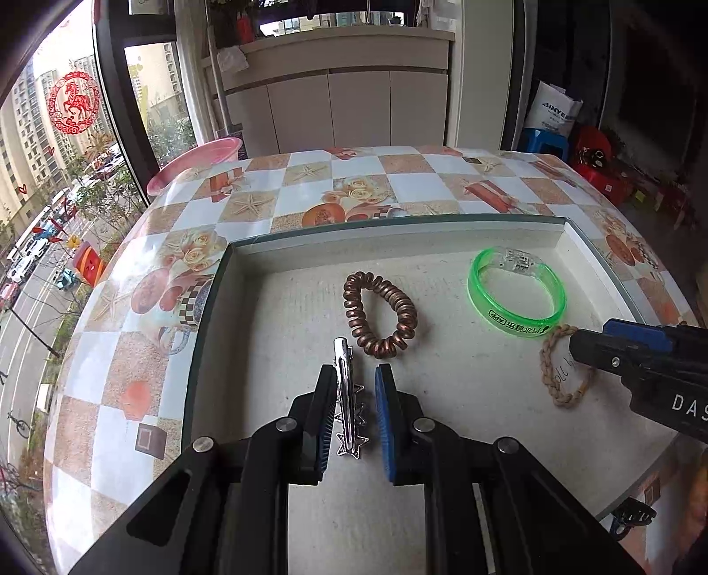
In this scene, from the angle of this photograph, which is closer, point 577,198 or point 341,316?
point 341,316

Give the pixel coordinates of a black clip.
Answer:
[633, 518]

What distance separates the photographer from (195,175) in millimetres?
341

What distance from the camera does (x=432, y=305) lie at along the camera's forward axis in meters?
0.173

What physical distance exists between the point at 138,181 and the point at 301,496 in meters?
1.184

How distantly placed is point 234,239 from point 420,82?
4.243ft

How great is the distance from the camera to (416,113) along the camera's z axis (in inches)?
43.26

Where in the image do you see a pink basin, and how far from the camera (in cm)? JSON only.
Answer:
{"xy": [195, 162], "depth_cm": 86.5}

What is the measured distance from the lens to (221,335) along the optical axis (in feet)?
0.487

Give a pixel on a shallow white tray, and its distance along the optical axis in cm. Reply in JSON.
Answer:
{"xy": [398, 241], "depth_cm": 19.3}

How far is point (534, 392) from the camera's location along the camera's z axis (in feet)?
0.423

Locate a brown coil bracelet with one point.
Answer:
[381, 314]

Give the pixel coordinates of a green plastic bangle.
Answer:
(516, 299)

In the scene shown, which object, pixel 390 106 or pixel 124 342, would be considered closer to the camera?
pixel 124 342

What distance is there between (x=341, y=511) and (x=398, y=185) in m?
0.298

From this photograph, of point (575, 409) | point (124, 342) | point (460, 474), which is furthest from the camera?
point (124, 342)

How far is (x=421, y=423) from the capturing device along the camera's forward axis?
78 mm

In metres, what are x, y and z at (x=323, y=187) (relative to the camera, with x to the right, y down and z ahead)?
(-0.038, -0.129, 0.286)

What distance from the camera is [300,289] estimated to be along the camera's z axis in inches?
7.44

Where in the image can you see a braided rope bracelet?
(549, 367)

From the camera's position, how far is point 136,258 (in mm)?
220

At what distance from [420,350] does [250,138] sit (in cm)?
141.5

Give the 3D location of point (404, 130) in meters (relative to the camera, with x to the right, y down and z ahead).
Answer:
(0.240, -0.878, 1.181)
